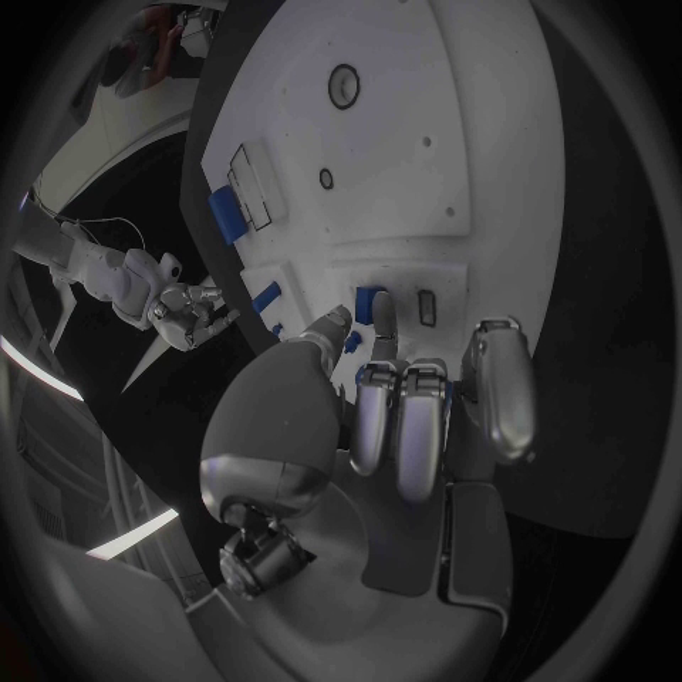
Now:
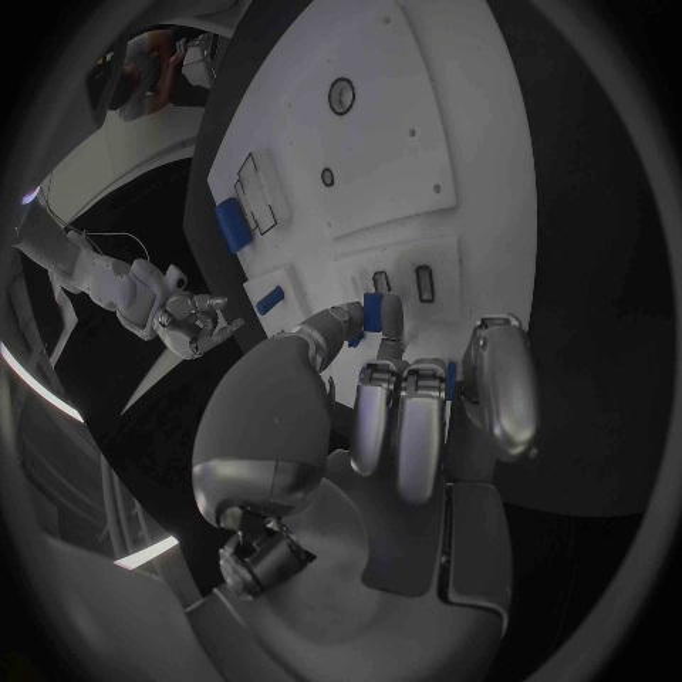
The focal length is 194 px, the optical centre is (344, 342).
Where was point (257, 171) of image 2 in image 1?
[250, 164]
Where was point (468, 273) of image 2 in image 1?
[474, 302]
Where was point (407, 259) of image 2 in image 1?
[409, 280]
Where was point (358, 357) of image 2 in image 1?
[357, 357]
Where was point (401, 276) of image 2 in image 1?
[402, 295]
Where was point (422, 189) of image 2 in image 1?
[432, 209]
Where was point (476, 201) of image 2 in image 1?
[493, 229]
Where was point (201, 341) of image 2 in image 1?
[196, 333]
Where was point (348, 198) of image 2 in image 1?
[349, 205]
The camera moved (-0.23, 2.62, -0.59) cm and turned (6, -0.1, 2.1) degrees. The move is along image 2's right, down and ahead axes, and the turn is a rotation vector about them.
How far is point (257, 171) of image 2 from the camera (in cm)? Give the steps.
In image 1: (250, 164)
Lens distortion: too large to triangulate
Estimated depth ≈ 15.2 cm
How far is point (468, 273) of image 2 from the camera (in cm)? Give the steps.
In image 1: (474, 302)
Lens distortion: too large to triangulate
Estimated depth ≈ 11.5 cm
